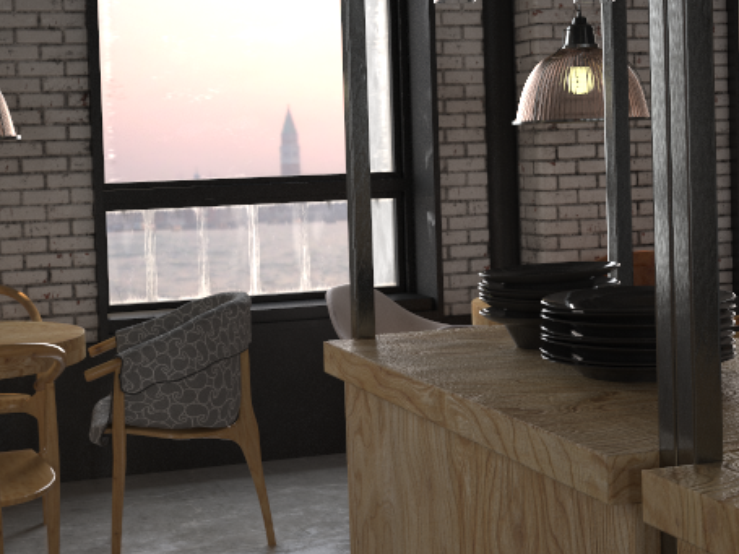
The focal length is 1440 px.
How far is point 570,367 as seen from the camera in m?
2.41

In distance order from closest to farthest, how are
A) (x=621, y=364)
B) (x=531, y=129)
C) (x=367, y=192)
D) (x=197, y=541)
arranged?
(x=621, y=364), (x=367, y=192), (x=197, y=541), (x=531, y=129)

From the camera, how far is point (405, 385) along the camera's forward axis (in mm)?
2395

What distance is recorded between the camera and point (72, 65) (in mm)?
6157

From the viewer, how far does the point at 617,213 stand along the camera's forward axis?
3.01 m

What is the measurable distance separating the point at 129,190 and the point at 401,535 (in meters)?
4.18

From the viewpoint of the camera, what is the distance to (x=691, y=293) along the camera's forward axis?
167 centimetres

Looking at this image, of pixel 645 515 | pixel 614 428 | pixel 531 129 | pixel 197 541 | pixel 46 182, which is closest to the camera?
pixel 645 515

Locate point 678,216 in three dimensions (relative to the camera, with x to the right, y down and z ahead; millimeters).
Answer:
(361, -71, 1687)

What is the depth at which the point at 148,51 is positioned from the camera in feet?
21.5

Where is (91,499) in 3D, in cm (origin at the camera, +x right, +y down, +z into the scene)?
(-114, 91, 594)

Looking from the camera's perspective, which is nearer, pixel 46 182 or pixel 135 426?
pixel 135 426

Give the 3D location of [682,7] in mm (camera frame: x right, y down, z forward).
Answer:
(360, -310, 1644)

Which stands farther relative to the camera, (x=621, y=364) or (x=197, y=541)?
(x=197, y=541)

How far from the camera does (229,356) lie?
4911 millimetres

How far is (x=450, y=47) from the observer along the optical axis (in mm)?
6728

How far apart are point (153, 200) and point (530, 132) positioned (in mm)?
1759

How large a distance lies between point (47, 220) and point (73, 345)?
4.92ft

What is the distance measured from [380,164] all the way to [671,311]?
5300 millimetres

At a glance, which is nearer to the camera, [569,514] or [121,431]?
[569,514]

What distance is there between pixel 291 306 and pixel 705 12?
5.02 meters

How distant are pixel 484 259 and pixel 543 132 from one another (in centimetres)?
70

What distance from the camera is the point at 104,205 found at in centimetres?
651
